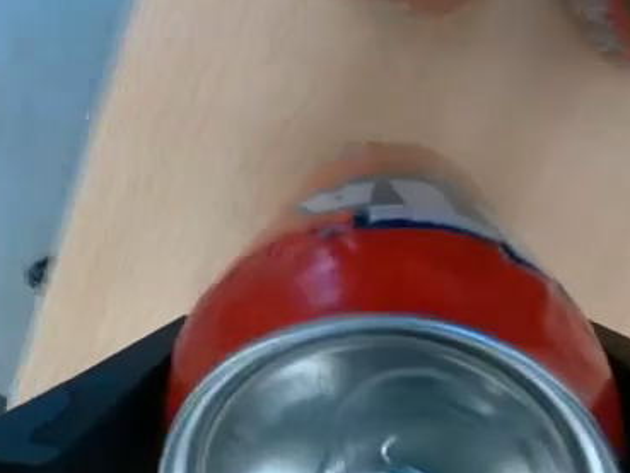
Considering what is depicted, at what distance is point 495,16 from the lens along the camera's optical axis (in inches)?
6.14

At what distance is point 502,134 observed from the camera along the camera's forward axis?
0.537ft

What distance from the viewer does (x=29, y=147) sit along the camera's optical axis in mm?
1036

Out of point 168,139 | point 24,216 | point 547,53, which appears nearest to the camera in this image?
point 547,53

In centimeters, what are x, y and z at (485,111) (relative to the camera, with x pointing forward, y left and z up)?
(16.3, -5.0, 3.7)

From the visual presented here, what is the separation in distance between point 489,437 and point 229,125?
0.441 ft

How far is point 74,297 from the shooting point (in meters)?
0.201

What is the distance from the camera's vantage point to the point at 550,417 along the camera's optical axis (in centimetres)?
6.3

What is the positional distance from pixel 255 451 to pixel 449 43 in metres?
0.132

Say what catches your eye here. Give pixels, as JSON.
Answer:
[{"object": "red can", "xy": [393, 297]}]

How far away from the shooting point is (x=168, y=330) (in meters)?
0.097

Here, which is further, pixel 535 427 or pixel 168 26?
pixel 168 26

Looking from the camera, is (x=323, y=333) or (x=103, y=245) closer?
(x=323, y=333)

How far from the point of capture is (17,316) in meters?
1.140

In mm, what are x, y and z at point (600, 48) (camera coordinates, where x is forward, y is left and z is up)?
(154, -79, 52)

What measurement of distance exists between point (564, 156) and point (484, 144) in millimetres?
23

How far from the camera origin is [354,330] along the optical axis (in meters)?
0.063
